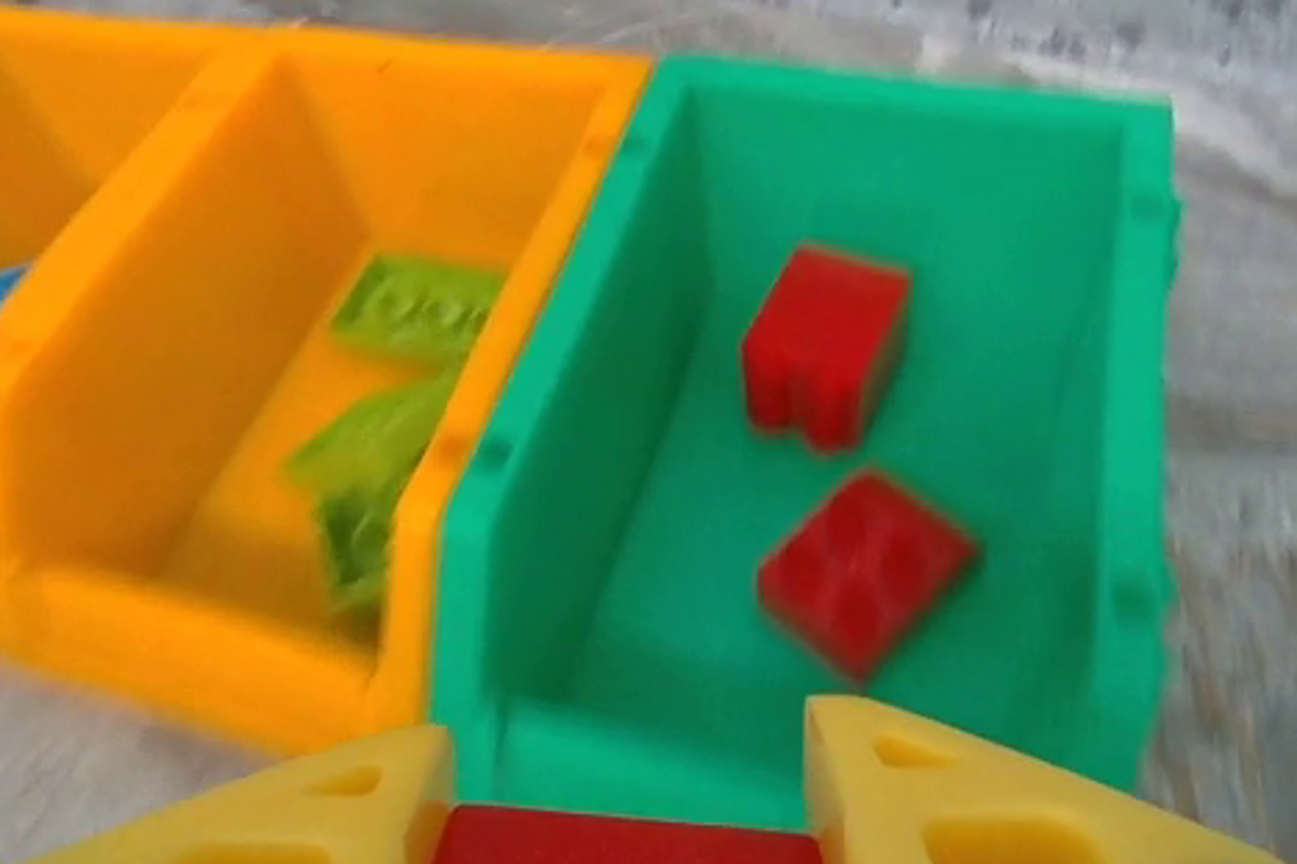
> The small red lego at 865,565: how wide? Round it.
4 centimetres.
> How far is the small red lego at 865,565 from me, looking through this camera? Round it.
24 centimetres.
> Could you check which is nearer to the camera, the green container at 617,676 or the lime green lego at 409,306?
The green container.
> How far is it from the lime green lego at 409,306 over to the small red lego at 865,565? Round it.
16 centimetres.
